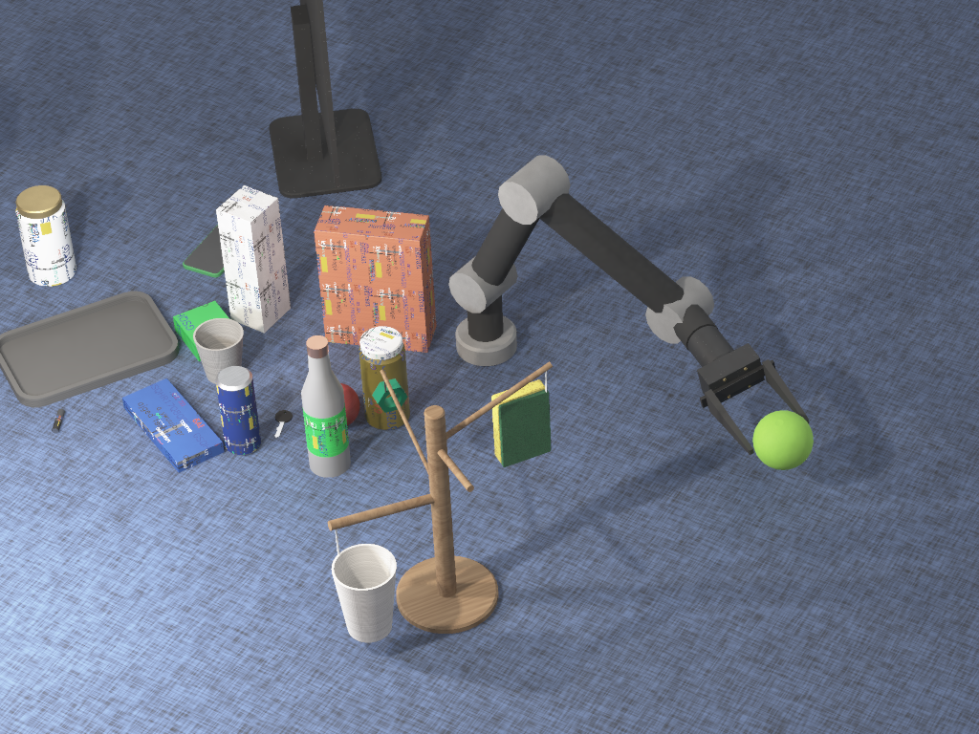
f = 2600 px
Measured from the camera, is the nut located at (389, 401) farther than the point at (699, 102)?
no
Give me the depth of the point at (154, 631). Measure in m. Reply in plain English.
Estimated at 3.52 m.
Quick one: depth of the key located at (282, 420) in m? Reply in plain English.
The key located at (282, 420) sits about 3.83 m away.
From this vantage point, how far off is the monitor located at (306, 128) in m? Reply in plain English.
Close to 4.25 m.
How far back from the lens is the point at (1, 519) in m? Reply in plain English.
About 3.70 m from the camera.
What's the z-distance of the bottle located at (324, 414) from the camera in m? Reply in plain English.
3.65 m or so.
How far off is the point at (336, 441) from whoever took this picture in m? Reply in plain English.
Around 3.69 m.
